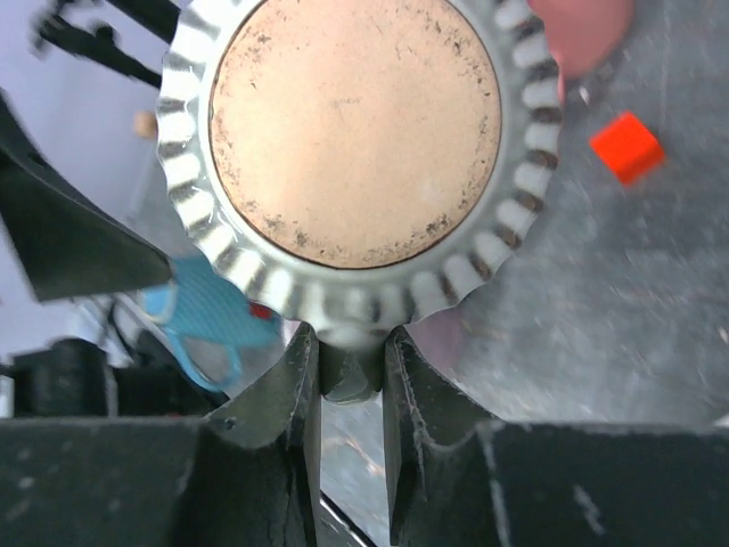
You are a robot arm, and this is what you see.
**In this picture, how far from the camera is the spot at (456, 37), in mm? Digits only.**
96

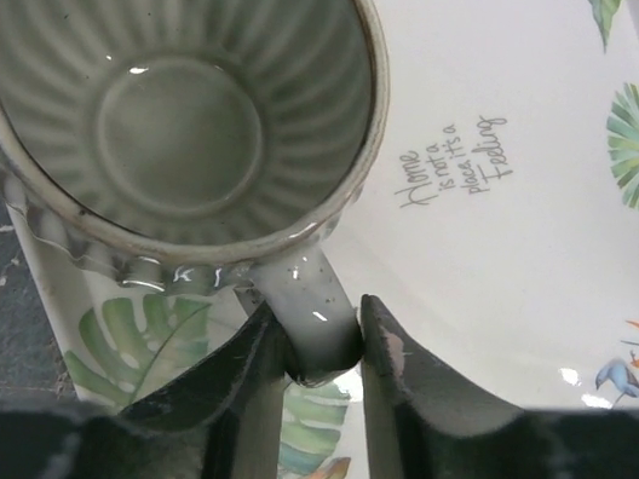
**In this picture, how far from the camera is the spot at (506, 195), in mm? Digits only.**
225

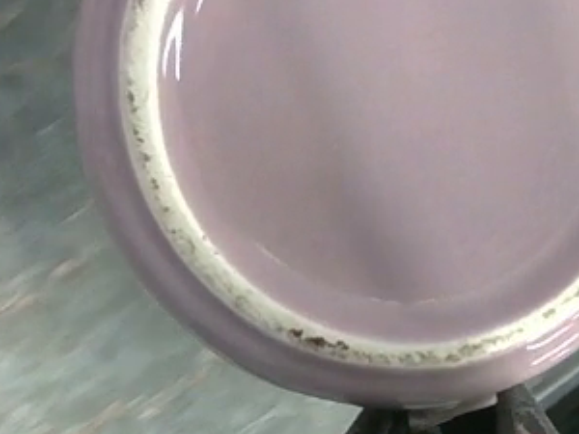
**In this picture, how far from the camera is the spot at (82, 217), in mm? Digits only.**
257

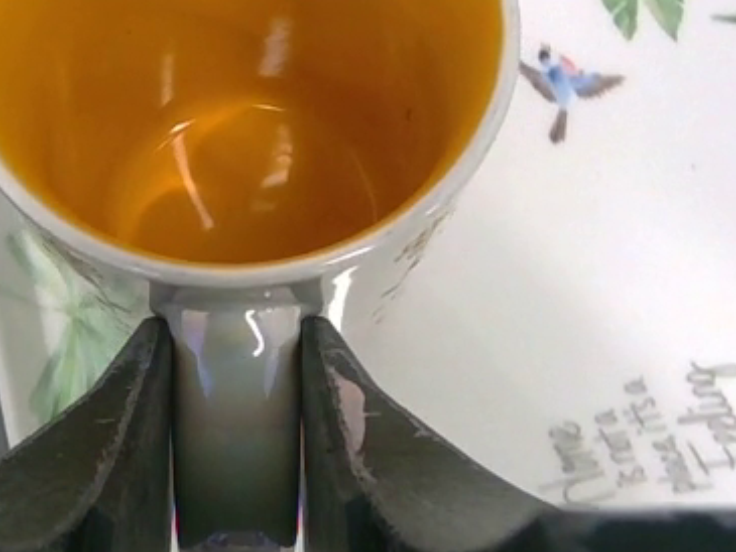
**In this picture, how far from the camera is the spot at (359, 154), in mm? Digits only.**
187

